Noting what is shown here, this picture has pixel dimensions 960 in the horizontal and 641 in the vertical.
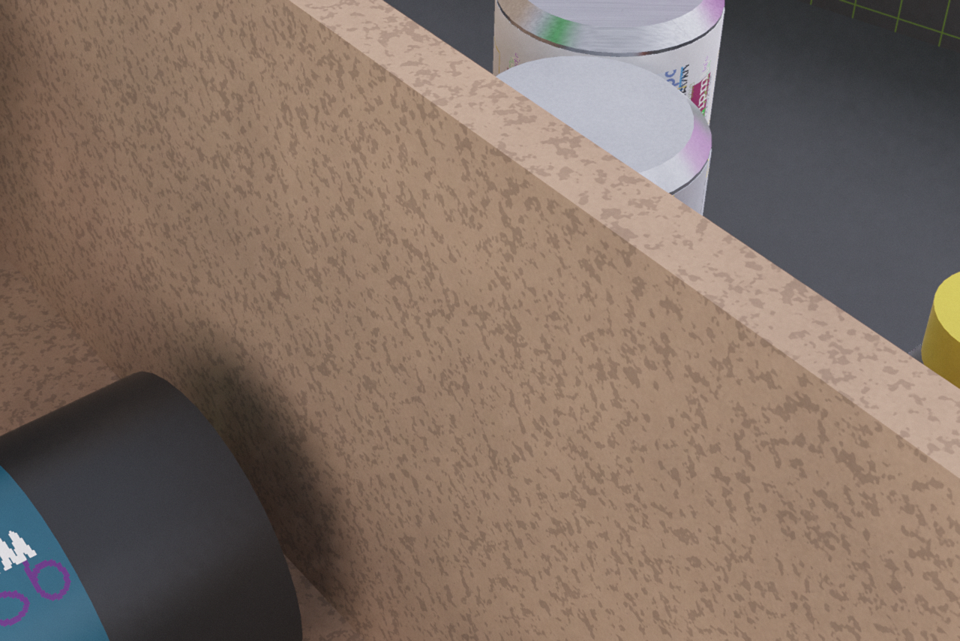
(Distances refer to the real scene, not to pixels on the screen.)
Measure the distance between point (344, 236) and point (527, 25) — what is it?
0.260 feet

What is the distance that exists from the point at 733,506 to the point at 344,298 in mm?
107

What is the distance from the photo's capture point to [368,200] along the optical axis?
11.86 inches

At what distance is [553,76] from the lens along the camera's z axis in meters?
0.343

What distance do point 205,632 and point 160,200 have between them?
0.350 feet

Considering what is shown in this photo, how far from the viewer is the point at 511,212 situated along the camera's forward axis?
0.264 m

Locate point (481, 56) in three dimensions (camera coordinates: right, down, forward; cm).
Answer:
(0.1, -9.7, 60.3)

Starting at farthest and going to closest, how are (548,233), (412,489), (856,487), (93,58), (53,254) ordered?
(53,254)
(93,58)
(412,489)
(548,233)
(856,487)

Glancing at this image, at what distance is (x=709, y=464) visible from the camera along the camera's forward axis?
249 millimetres

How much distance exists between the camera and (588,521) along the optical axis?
0.936ft

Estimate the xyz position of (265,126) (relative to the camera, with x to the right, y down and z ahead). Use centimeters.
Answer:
(-4.3, -3.8, 32.3)

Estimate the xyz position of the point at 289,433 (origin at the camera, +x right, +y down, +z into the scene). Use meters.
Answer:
(-0.044, 0.026, 0.378)

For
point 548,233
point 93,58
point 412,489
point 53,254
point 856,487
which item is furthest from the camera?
point 53,254

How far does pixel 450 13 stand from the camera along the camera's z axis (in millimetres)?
626

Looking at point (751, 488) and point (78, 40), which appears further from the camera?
point (78, 40)

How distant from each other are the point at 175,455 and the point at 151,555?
0.072ft

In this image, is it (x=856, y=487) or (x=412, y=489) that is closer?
(x=856, y=487)

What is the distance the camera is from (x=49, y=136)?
42.6cm

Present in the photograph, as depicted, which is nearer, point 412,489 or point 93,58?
point 412,489

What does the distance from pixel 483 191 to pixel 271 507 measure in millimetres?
163

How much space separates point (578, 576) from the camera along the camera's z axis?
0.972 feet

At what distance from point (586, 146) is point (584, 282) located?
0.074 feet

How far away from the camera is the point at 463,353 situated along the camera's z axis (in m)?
0.296
